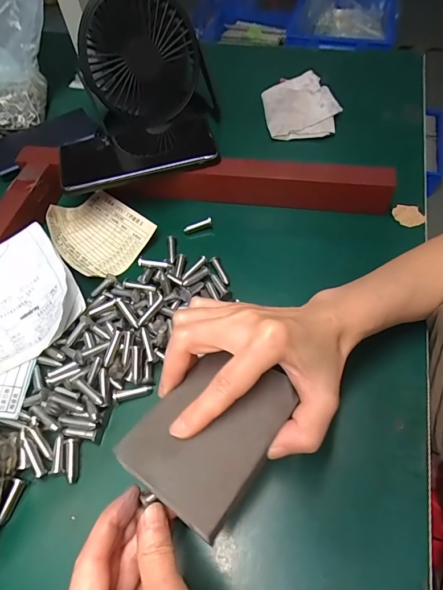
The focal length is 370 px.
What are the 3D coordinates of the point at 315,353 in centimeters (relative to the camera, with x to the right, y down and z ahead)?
(5.6, 3.5, 21.4)

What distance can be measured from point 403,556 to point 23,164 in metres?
0.491

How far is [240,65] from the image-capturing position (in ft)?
2.002

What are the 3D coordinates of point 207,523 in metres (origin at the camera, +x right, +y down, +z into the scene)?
(-0.007, 0.112, 0.174)

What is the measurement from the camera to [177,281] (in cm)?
34.1

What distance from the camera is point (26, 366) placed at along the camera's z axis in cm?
30.5

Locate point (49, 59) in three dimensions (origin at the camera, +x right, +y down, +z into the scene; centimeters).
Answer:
(-23.1, -31.7, 51.6)

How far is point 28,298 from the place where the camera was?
0.323m

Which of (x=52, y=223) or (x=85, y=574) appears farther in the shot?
(x=52, y=223)

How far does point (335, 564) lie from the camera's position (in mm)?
222

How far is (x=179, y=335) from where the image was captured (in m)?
0.212

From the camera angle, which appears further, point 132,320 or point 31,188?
point 31,188

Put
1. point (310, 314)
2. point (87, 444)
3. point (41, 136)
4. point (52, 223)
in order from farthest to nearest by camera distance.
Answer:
point (41, 136) > point (52, 223) > point (87, 444) > point (310, 314)

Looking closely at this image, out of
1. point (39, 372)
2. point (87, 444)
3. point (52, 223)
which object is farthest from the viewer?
point (52, 223)

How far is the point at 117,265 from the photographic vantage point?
367 mm

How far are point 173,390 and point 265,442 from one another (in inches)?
2.47

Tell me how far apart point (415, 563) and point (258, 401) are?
14.4 centimetres

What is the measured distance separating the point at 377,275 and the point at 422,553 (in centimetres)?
18.8

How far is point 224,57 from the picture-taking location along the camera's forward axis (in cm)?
61.9

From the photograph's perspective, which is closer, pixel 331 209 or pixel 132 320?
pixel 132 320

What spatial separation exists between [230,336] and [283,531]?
0.139m

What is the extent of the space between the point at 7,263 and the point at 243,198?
23.3cm

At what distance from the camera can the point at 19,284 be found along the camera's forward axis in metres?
0.327
